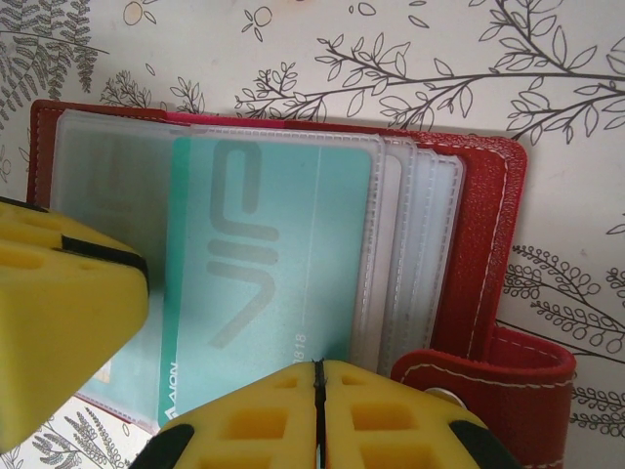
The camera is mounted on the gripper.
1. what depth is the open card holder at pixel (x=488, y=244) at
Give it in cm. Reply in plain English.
Seen from the camera, the open card holder at pixel (x=488, y=244) lies at a depth of 8.3cm.
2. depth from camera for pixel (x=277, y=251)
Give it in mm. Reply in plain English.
Measured from the camera, pixel (x=277, y=251) is 94mm away.
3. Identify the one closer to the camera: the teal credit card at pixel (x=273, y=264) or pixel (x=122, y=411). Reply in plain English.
Between the teal credit card at pixel (x=273, y=264) and pixel (x=122, y=411), the one more in the foreground is the teal credit card at pixel (x=273, y=264).
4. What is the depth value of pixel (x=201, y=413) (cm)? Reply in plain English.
From where the picture was taken, pixel (x=201, y=413) is about 6.6cm away.
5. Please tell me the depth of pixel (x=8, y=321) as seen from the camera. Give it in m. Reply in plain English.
Seen from the camera, pixel (x=8, y=321) lies at a depth of 0.065m.
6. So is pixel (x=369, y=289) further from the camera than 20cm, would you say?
No
